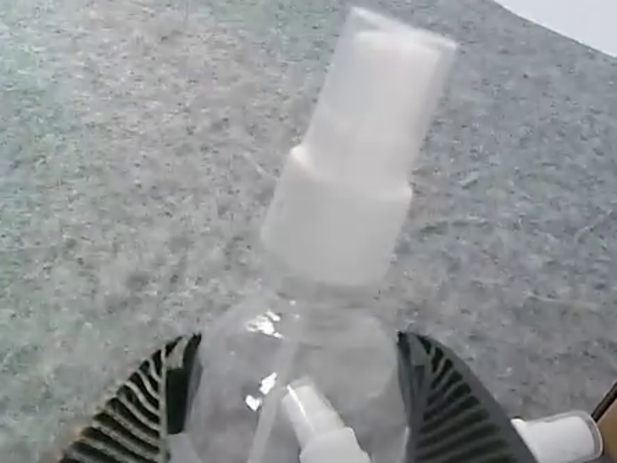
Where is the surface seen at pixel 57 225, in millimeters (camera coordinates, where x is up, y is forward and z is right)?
(3, 303, -120)

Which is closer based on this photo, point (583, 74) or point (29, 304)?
point (29, 304)

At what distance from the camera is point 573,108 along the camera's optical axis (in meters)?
0.43

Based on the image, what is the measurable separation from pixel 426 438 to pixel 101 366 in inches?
7.36

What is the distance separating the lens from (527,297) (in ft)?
1.05

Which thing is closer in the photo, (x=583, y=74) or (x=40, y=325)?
(x=40, y=325)

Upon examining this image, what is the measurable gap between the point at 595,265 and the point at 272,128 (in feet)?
0.66

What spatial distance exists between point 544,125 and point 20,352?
0.34 meters

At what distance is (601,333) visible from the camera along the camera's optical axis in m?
0.31

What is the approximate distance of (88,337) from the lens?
10.30 inches

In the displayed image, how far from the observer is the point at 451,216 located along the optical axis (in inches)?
13.95

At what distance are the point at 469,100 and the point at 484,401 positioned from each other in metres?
0.36

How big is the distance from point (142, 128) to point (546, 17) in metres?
0.35

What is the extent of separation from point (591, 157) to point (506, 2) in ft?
0.65

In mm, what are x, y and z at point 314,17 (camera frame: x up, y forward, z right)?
(164, 477, 4)

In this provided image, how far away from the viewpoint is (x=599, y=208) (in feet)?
1.22

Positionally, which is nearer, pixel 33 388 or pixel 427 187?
pixel 33 388

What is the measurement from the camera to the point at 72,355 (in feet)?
0.84

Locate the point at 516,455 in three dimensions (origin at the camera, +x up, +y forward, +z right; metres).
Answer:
(-0.032, 0.089, 0.030)

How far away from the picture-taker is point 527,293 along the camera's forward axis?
32.4 cm

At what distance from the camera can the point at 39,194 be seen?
31.7 cm
